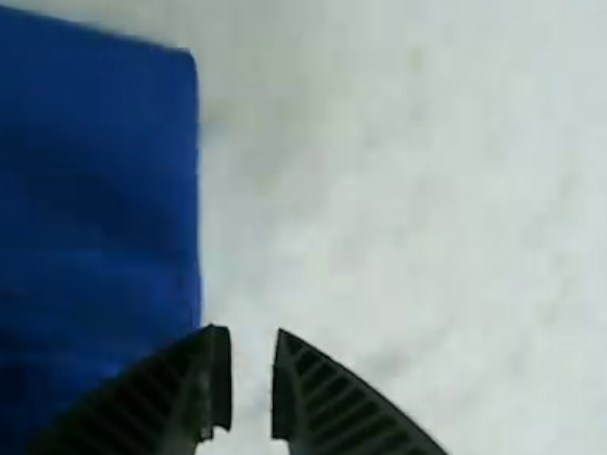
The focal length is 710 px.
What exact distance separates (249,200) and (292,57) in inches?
1.19

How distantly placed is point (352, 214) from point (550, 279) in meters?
0.046

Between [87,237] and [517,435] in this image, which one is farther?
[517,435]

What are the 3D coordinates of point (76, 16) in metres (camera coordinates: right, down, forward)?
(-0.044, -0.041, 0.139)

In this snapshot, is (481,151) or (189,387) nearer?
(189,387)

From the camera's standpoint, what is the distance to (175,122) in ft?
0.471

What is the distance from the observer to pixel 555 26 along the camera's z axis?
0.472 feet

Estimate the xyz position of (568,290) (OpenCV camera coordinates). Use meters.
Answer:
(0.058, 0.014, 0.159)

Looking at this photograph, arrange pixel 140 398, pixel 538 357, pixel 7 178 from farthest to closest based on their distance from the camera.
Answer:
pixel 538 357
pixel 7 178
pixel 140 398

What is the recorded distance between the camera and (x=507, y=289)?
0.159 metres

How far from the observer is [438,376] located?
16.4 cm

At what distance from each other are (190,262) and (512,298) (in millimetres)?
71

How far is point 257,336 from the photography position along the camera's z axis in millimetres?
160

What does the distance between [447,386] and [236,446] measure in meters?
0.051

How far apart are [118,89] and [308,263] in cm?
5.3

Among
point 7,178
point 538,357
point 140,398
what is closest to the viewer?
point 140,398

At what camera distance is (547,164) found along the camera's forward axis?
0.151 metres

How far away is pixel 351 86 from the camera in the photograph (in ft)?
0.476

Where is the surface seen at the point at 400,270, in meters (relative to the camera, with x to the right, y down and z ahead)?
(0.021, 0.009, 0.156)

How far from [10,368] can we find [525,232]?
11.2cm

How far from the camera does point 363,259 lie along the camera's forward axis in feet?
0.510

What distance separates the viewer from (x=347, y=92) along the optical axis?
145mm
